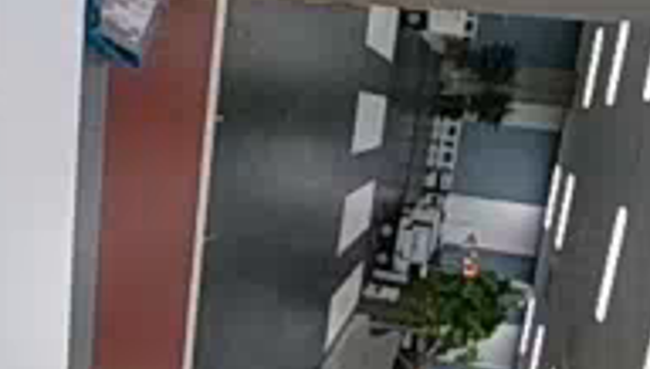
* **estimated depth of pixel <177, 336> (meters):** 3.1
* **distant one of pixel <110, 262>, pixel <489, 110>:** pixel <489, 110>
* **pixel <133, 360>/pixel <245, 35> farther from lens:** pixel <245, 35>
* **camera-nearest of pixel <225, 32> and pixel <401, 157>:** pixel <225, 32>
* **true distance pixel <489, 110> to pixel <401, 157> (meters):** 2.5
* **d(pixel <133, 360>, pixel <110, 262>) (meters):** 0.5
